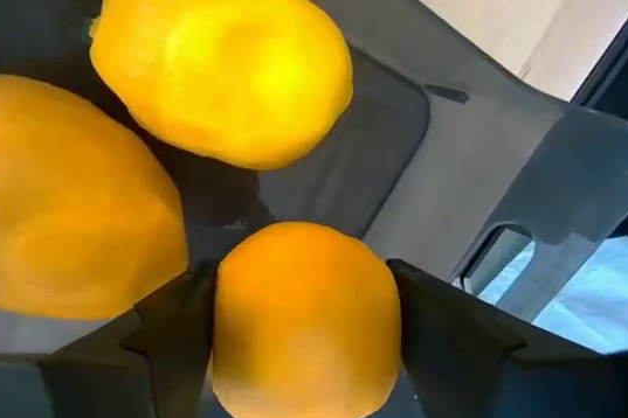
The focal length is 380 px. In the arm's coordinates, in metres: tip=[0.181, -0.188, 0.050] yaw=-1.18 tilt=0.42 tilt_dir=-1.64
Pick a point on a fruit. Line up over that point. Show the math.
Fruit: pixel (306, 361)
Going straight down, the gripper lands at: (306, 279)
Error right in the image ≈ -0.013 m
Error up in the image ≈ 0.004 m
Image right, in the arm's axes = (cos(yaw), sin(yaw)) = (cos(-1.18), sin(-1.18)) = (0.381, -0.925)
Image up, in the arm's axes = (-sin(yaw), cos(yaw)) = (0.925, 0.381)
Move = error right · image right + error up · image up = -0.013 · (0.381, -0.925) + 0.004 · (0.925, 0.381) = (-0.001, 0.014) m
Target = tip + move = (0.181, -0.188) + (-0.001, 0.014) = (0.180, -0.174) m
Distance to move = √((-0.001)² + 0.014²) = 0.014 m
Lined up already (within 0.02 m)? 0.014 < 0.02, so yes
